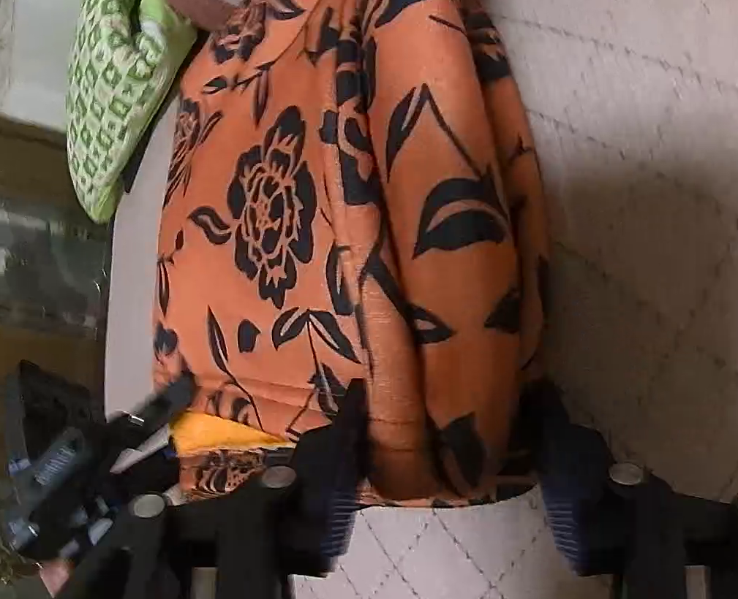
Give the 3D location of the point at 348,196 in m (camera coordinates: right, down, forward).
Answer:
(-0.006, -0.028, 0.121)

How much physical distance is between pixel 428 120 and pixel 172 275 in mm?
206

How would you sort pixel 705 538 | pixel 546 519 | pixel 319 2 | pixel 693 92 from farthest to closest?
pixel 319 2 > pixel 546 519 > pixel 693 92 > pixel 705 538

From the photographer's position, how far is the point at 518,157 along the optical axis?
0.450ft

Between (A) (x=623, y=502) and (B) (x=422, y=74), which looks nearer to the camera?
(A) (x=623, y=502)

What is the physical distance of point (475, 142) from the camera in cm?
11.0

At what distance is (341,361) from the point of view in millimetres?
152

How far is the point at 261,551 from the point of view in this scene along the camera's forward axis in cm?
6.4

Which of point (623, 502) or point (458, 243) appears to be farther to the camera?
point (458, 243)

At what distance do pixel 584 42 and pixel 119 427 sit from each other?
0.359 metres

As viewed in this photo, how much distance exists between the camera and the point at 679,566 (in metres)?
0.047

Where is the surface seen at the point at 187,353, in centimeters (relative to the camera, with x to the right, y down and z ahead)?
(-10.7, 3.2, 24.8)

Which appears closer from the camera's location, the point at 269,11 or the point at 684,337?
the point at 684,337

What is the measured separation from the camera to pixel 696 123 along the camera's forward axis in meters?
0.100

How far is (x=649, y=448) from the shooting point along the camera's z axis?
0.104m

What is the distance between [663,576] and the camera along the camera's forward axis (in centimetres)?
4.7

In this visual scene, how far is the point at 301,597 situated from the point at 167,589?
20.8 centimetres

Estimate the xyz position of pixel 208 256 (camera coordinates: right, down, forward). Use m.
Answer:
(-0.086, -0.021, 0.230)

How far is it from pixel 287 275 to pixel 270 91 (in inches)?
3.80

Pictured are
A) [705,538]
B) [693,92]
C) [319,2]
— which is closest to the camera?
[705,538]

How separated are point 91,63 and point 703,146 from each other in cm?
76.7

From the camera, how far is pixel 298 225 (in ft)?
0.556
